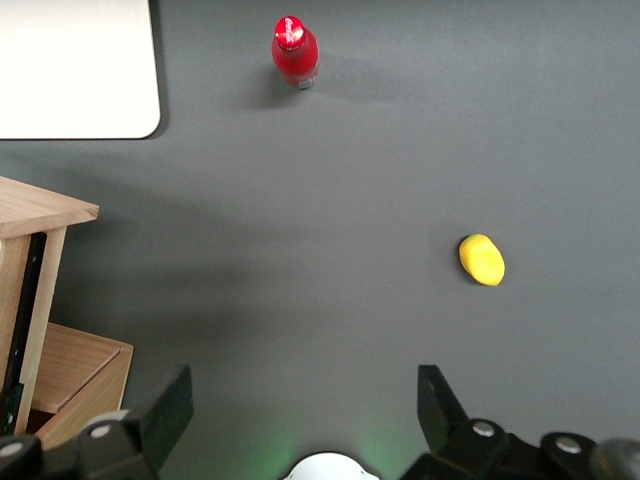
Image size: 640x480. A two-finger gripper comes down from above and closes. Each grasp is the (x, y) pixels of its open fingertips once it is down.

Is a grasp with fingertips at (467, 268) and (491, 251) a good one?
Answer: No

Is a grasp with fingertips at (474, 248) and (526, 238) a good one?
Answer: No

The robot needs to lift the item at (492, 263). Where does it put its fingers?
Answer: [[459, 272], [498, 246]]

